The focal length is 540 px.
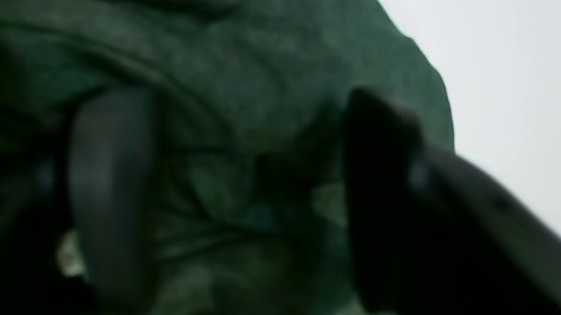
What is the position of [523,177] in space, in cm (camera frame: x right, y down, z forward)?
(8.7, 0.7, 19.2)

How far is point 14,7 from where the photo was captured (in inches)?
3.95

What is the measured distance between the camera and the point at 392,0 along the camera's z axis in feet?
0.49

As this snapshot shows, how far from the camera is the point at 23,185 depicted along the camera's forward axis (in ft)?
0.27

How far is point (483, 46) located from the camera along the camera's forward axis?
0.16m

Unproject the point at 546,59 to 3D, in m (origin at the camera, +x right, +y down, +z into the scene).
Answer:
(0.086, -0.032, 0.172)

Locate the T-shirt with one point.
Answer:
[258, 28]

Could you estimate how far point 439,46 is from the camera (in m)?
0.16

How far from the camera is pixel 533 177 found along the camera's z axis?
0.637ft

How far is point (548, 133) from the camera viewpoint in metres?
0.19

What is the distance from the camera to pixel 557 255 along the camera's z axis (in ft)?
0.22
